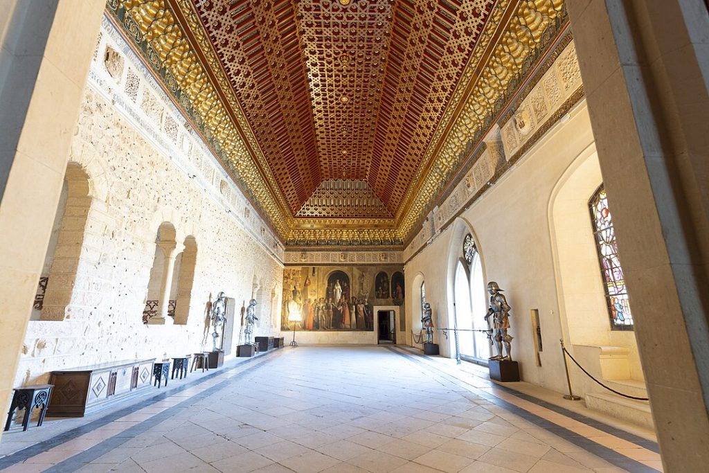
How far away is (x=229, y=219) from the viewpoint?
31.7 ft

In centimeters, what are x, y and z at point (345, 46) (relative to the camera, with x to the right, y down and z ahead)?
(-22, -473, 826)

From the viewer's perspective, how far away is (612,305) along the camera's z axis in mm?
4715

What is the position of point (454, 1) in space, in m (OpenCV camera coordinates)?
(1.83, -4.29, 6.05)

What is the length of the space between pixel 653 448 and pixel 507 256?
13.4ft

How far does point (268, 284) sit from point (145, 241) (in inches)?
377

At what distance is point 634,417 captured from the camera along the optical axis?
11.0ft

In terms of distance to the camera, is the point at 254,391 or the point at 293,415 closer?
the point at 293,415

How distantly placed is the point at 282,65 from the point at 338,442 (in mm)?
8243

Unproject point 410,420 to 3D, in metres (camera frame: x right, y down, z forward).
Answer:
(0.60, 1.99, 3.58)

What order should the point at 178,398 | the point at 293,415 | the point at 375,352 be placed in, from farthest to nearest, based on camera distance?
the point at 375,352, the point at 178,398, the point at 293,415

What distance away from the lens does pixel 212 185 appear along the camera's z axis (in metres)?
8.34

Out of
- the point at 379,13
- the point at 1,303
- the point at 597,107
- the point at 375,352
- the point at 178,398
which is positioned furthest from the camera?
the point at 375,352

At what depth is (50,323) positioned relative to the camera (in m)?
3.74

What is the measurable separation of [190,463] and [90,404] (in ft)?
7.54

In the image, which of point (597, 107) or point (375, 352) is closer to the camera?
point (597, 107)

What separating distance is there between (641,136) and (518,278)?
5124mm

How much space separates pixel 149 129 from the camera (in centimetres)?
560

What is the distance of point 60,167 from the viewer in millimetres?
1476

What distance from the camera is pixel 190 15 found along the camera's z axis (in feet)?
18.6

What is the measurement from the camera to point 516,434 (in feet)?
10.2

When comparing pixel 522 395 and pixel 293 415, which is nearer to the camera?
pixel 293 415

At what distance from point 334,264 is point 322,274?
2.69ft
